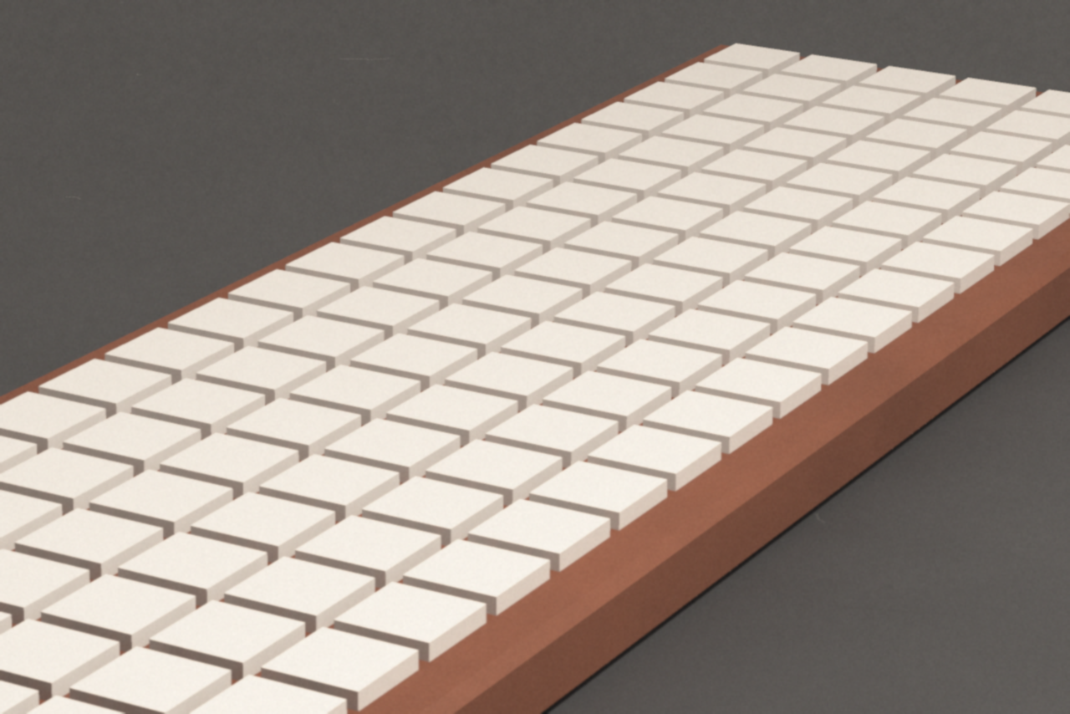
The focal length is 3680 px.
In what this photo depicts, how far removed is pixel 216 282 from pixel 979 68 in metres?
0.24

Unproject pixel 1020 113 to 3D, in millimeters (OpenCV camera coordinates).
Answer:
(103, -52, 783)

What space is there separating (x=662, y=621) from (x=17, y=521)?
0.10 m

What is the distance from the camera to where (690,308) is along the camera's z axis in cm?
66.0

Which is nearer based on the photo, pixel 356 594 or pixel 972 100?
pixel 356 594

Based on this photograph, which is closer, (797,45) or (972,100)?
(972,100)

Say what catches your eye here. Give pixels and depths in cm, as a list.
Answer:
- keyboard (527, 397): 61.7 cm

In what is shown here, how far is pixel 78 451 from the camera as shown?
0.59 metres

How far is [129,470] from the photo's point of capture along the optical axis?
585 millimetres

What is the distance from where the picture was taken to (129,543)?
1.822 feet

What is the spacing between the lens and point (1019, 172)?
0.75 metres

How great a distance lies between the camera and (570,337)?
0.65m

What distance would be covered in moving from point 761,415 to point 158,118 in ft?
0.87

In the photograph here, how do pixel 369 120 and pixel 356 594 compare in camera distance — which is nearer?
pixel 356 594

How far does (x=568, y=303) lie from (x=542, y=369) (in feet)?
0.13

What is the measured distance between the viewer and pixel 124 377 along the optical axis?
624mm

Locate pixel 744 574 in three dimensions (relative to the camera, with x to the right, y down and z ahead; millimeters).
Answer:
(34, 35, 589)

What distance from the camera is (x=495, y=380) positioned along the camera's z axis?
2.047ft
